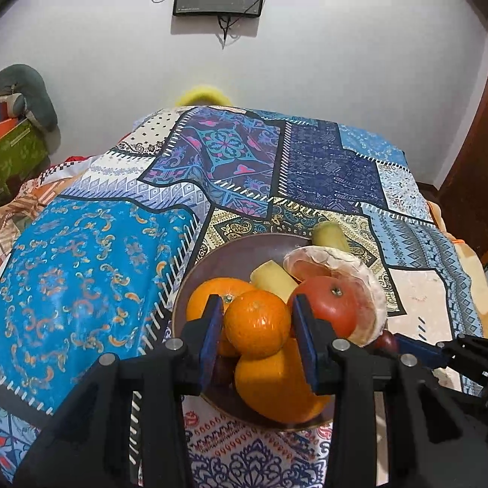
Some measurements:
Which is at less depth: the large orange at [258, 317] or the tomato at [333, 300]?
The large orange is nearer the lens.
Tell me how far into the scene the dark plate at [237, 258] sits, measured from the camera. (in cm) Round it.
It's roughly 23 centimetres from the lens.
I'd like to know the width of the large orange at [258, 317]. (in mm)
About 35 millimetres, judging by the image.
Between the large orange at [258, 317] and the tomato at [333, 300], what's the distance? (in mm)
51 millimetres
